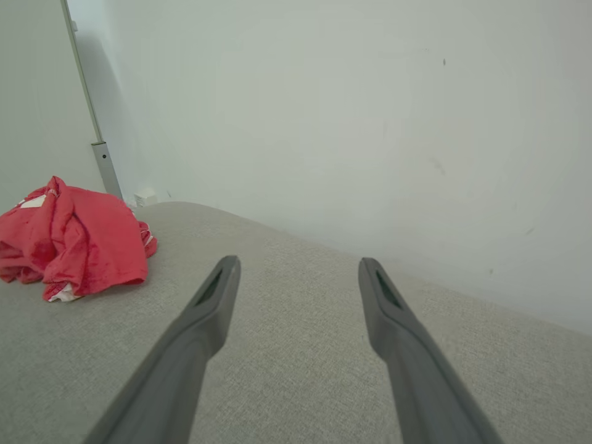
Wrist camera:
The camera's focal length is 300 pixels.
How far is the surface at x=74, y=108 from the surface at x=7, y=241? No need to be exact. Don't use digits. eighty-two centimetres
Is the gap between the camera and the surface at x=459, y=232 smaller than 26 centimetres? Return a boolean. false
Identify the one closer to the camera: the surface at x=290, y=345 or the surface at x=74, y=108. the surface at x=290, y=345
Tell me how far into the scene the surface at x=488, y=188 sits, measured from the camera. No need to be exact. Don't use digits. forty-nine centimetres
What distance is the surface at x=7, y=247 from the camera at? No need to be exact. Don't use digits. thirty-four centimetres
The surface at x=415, y=332 — depth? No need to be exact. Don't use digits. seven centimetres
So how far away from us is the surface at x=7, y=241 in this picture? No need to be exact. Don't use digits. thirty-four centimetres
